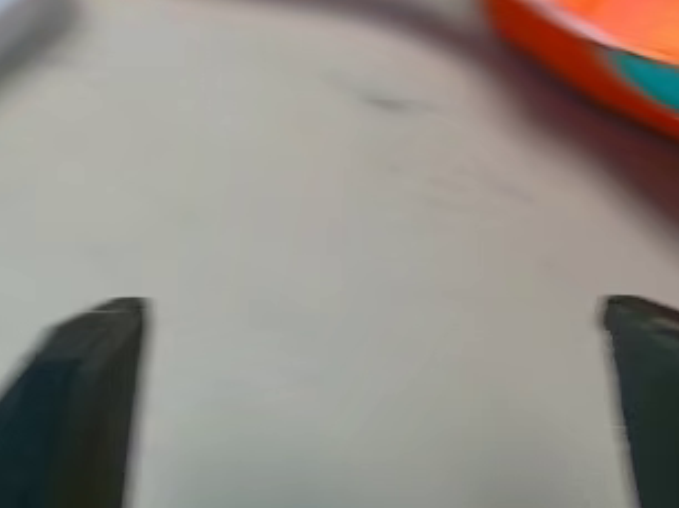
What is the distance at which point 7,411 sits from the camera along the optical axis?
91mm

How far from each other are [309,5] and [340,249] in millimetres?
82

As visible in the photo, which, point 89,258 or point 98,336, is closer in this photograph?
point 98,336

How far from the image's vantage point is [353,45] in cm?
26.7

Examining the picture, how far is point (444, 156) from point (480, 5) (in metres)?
0.059

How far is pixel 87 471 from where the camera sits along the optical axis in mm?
93

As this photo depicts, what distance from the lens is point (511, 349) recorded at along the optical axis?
0.779 feet

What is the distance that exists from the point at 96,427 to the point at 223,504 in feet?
0.359

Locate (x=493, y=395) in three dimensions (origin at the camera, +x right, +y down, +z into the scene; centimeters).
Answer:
(4.0, 3.7, 23.1)

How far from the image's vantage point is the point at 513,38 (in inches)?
11.01

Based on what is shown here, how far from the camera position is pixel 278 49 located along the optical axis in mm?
258

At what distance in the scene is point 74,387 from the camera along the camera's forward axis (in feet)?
0.314

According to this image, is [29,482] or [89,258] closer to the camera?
[29,482]

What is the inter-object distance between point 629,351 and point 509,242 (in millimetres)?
131

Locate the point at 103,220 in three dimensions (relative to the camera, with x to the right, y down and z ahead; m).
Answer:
(-0.060, -0.008, 0.221)

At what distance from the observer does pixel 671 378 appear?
0.108 meters

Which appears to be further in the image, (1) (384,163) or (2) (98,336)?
(1) (384,163)

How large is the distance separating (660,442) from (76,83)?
0.596 ft

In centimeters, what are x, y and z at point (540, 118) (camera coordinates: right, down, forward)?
(6.2, -4.2, 27.5)

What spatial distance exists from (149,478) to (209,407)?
0.072ft

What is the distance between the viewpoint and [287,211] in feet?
0.776
